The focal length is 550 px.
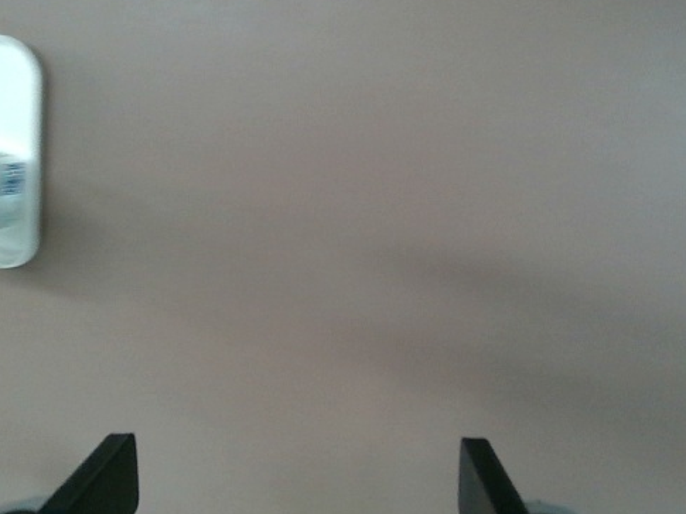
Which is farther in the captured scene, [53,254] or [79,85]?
[53,254]

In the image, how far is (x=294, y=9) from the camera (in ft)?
1.545

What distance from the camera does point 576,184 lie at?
0.498 m

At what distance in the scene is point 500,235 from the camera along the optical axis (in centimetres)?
51.5

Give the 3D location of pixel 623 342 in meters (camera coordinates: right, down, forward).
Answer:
(0.276, 0.084, 0.538)

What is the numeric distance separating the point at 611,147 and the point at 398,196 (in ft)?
0.641

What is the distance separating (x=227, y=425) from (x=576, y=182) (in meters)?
0.431

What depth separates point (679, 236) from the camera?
0.506 m

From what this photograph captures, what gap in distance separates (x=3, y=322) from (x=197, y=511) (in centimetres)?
29.8

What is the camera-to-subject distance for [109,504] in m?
0.132

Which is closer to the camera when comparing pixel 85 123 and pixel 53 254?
pixel 85 123

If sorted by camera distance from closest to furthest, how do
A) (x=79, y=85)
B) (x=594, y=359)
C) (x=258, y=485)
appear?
(x=79, y=85)
(x=594, y=359)
(x=258, y=485)

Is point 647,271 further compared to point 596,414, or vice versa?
point 596,414

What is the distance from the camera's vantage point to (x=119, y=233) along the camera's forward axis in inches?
21.12

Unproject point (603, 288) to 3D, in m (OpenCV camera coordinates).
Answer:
(0.250, 0.030, 0.524)

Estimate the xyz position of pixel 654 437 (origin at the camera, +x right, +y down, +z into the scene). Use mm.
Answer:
(322, 187, 565)

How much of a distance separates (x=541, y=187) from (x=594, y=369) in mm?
196

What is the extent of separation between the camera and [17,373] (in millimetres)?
586

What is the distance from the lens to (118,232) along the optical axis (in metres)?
0.536

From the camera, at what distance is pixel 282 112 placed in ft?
1.626

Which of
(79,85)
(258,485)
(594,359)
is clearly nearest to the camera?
(79,85)

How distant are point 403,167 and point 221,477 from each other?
0.395 meters

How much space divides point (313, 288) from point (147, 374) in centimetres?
20.4
